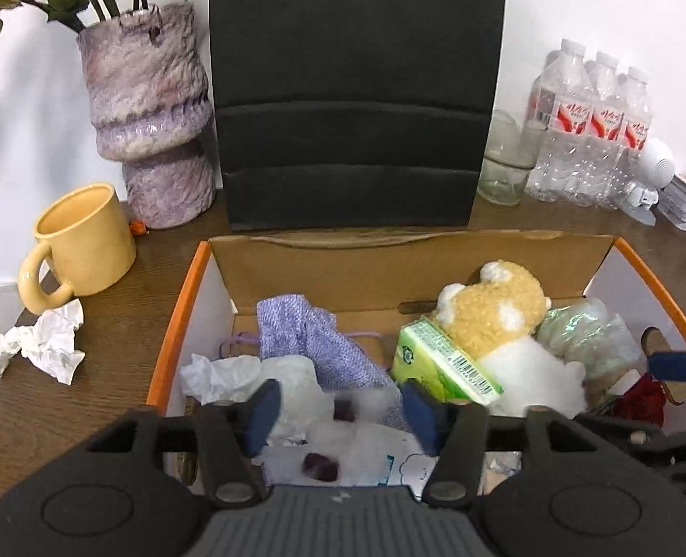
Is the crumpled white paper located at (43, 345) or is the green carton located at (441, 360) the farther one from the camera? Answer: the crumpled white paper
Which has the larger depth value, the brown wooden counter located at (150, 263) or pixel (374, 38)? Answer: the brown wooden counter located at (150, 263)
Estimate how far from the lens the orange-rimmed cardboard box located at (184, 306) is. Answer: 7 inches
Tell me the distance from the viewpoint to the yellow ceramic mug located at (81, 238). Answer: 10 inches
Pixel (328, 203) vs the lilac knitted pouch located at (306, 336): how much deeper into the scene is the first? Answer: 6 inches
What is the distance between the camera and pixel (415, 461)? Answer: 6 inches
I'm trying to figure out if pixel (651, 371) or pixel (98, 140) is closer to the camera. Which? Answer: pixel (651, 371)
